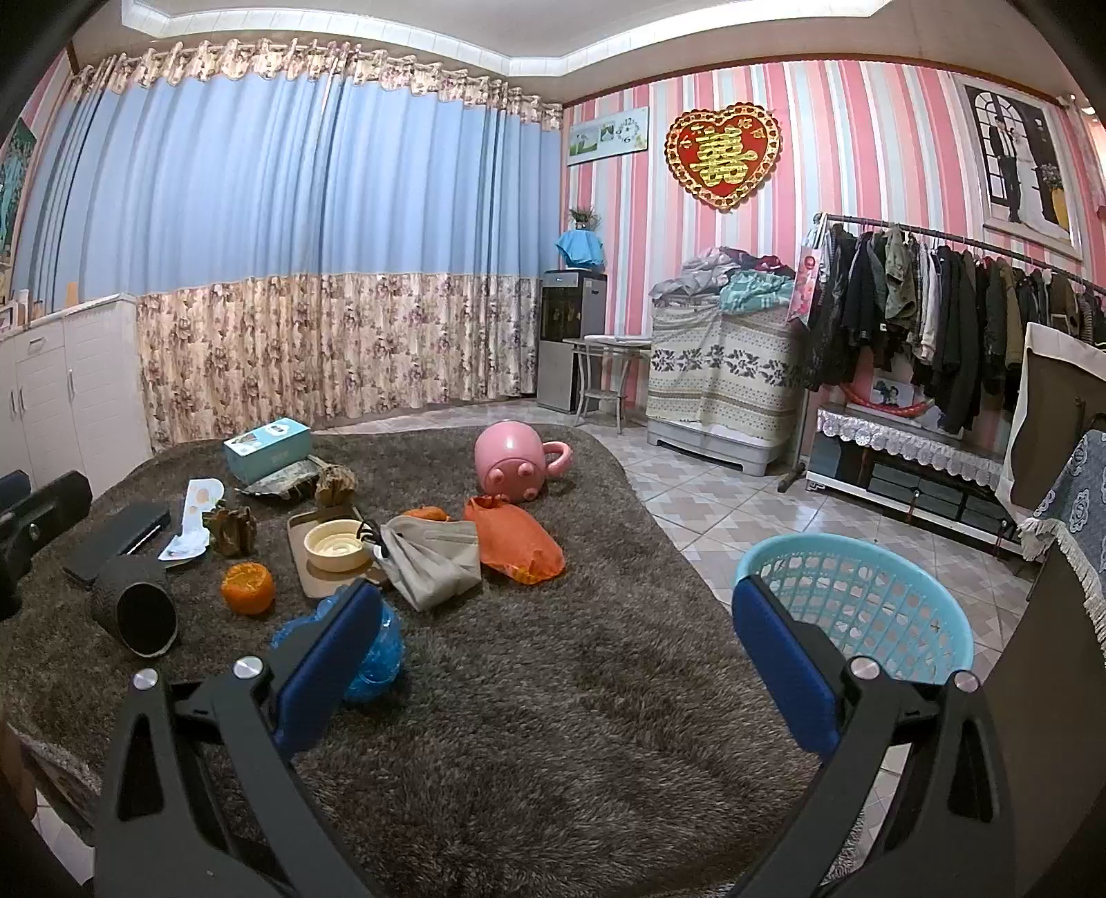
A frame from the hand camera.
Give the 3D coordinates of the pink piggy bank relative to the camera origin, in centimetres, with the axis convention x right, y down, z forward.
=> -4.3, 1.6, 42.6
